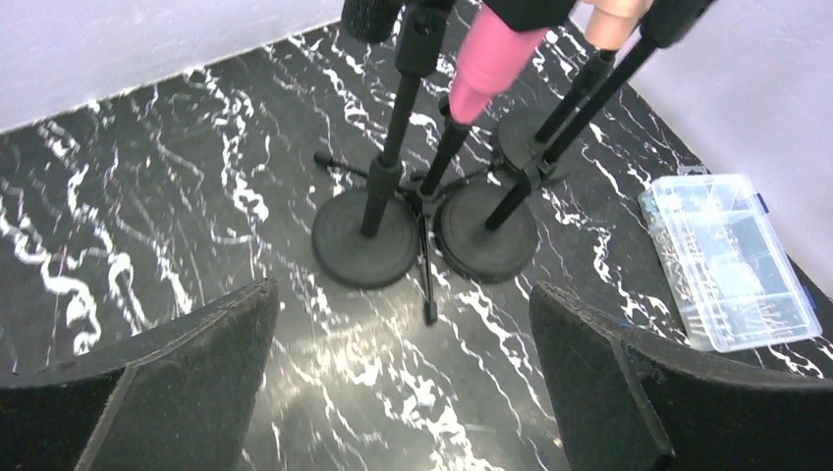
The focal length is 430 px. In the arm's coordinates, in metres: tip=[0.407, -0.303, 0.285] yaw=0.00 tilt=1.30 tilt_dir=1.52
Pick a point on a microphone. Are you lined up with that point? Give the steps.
Microphone: pixel (374, 19)
Where the gripper would land if it went straight down: (347, 374)
Error right in the image: about -0.010 m (measured in the arm's xy plane; from this camera angle, the point appears right of the landing spot)
Error up in the image: about 0.210 m
Image right, in the arm's axes = (cos(yaw), sin(yaw)) = (cos(0.00), sin(0.00)) = (1.000, 0.000)
Image up, in the arm's axes = (-sin(yaw), cos(yaw)) = (0.000, 1.000)
Move = error right * image right + error up * image up = -0.010 * (1.000, 0.000) + 0.210 * (0.000, 1.000) = (-0.010, 0.210) m
Goal = tip + move = (0.407, -0.303) + (-0.010, 0.210) = (0.397, -0.093) m
Length of the move = sqrt((-0.010)^2 + 0.210^2) = 0.210 m
Lined up (within 0.02 m)? 0.210 >= 0.02, so no
